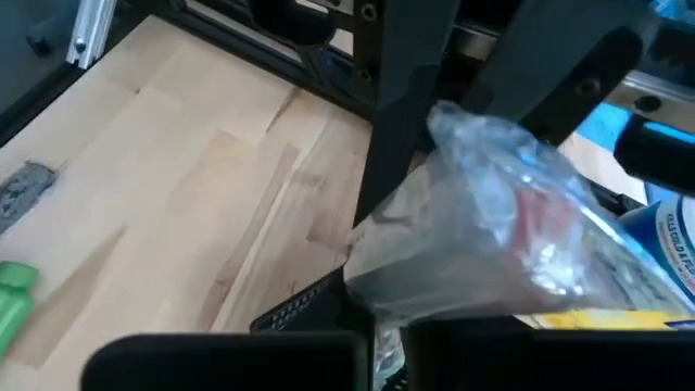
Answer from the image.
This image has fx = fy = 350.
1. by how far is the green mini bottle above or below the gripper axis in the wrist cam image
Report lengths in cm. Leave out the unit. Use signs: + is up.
-8.4
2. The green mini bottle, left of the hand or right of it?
left
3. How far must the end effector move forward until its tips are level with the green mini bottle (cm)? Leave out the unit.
12.2
